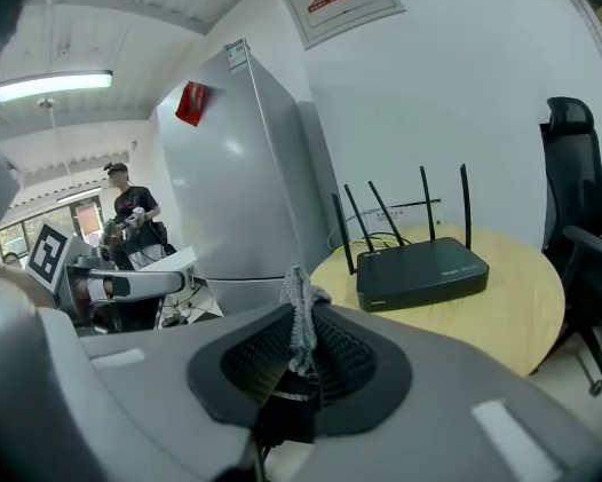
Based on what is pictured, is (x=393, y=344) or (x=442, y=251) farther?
(x=442, y=251)

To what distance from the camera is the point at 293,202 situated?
0.57m

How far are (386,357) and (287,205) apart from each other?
47.2cm

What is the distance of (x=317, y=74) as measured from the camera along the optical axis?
0.51 meters

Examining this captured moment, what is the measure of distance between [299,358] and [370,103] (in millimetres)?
726

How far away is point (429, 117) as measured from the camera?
1.325 ft

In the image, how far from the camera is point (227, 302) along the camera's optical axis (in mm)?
724

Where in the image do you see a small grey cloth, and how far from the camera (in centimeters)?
(298, 306), 10.5 centimeters

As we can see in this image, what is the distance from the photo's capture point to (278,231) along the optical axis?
52.0 centimetres

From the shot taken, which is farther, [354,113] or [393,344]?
[354,113]

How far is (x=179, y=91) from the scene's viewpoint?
425 millimetres

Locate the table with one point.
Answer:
(521, 315)

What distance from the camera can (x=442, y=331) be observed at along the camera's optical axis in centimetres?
19.4

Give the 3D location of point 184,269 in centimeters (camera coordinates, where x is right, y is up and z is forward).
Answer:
(-56.3, -14.8, 75.7)

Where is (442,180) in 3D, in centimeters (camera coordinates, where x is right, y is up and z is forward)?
(49.7, 20.3, 47.4)

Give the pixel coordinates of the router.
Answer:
(422, 270)

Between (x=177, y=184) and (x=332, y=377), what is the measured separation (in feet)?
2.51

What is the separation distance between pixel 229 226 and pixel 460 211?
0.83 meters

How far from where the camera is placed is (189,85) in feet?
1.32

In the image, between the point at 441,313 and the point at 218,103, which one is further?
the point at 218,103
